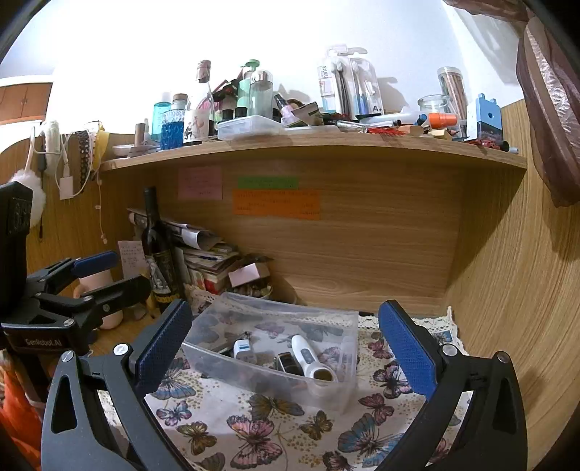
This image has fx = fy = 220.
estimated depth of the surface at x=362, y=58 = 12.2 in
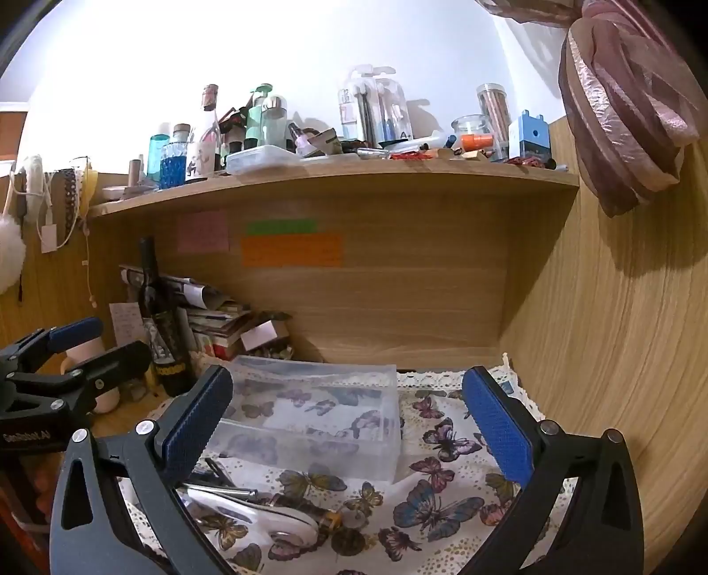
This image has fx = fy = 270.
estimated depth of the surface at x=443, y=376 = 17.5 in
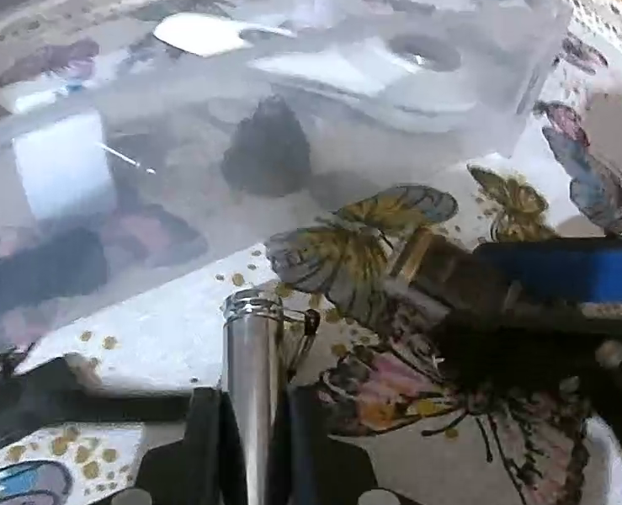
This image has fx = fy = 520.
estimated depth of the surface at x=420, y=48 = 5.4 in
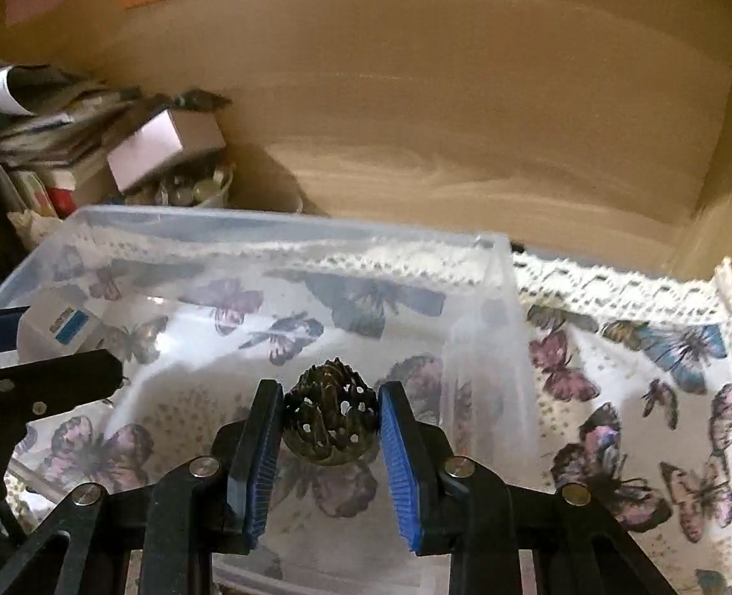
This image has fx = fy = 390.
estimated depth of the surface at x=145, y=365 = 7.9 in
